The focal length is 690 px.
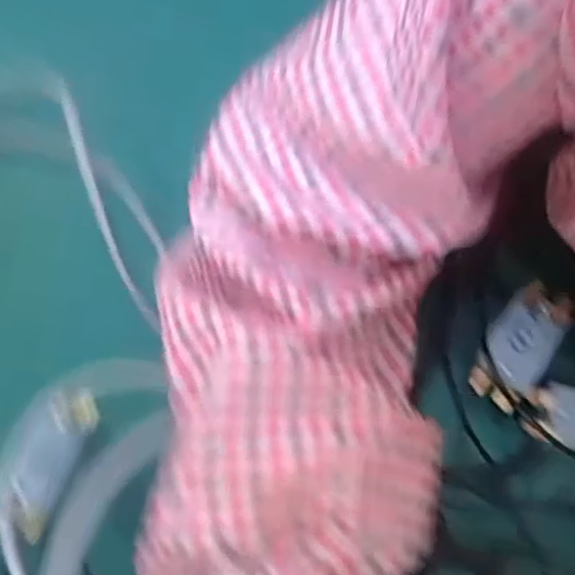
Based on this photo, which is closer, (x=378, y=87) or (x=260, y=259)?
(x=378, y=87)

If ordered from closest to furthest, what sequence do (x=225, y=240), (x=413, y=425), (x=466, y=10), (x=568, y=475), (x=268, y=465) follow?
(x=466, y=10)
(x=268, y=465)
(x=413, y=425)
(x=225, y=240)
(x=568, y=475)

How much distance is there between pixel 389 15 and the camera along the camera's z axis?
26.5 centimetres

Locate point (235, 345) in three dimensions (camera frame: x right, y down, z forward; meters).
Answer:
(-0.019, 0.022, 0.259)

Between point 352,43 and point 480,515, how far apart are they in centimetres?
23.5

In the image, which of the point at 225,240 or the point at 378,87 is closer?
the point at 378,87

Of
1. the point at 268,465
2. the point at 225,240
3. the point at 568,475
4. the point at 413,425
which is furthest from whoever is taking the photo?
the point at 568,475

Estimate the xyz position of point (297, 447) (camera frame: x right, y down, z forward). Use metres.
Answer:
(0.004, 0.059, 0.257)

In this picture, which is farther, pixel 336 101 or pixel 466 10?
pixel 336 101

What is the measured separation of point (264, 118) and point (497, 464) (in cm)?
21.0

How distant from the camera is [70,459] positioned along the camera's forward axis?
34.4 cm

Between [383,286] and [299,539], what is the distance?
107 millimetres

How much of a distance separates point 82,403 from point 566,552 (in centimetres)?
25.5

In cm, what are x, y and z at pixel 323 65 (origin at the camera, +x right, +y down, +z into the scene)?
(1.5, -9.1, 27.9)

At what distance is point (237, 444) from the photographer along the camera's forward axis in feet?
0.827

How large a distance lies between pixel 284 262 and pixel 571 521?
0.192 m

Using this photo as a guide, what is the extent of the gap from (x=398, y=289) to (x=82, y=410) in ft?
0.590

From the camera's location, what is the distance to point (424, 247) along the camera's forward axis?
11.15 inches

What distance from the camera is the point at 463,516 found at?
0.346m

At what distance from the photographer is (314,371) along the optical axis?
0.267 m

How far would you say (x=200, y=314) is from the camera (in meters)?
0.272

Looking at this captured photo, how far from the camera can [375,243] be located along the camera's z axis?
0.285 metres

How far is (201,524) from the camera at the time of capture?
25.1 cm
